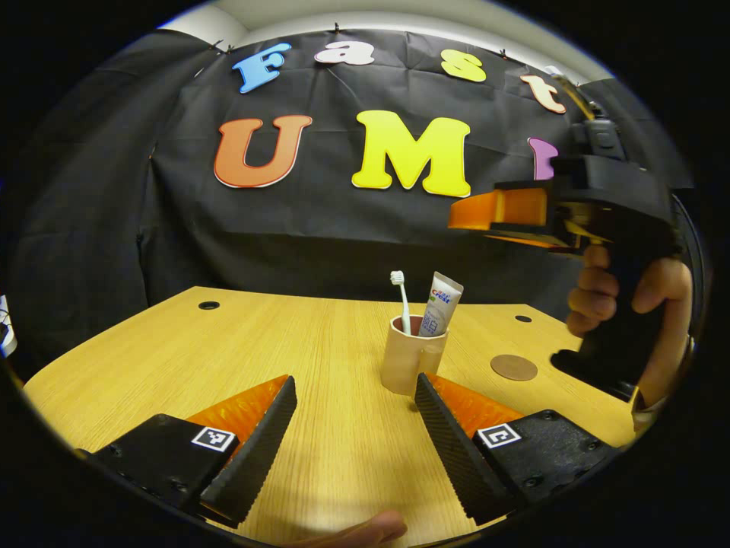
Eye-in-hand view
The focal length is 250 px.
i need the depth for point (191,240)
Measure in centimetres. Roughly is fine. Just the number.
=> 58
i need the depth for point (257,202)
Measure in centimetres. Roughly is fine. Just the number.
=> 59
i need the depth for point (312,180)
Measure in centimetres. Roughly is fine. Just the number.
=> 60
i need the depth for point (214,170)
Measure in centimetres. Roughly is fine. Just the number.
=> 55
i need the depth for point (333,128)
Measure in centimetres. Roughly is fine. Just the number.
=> 58
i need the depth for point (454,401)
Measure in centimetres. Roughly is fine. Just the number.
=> 10
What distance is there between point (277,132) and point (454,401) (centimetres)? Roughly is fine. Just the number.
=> 78
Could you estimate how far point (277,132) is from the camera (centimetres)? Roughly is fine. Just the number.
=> 57
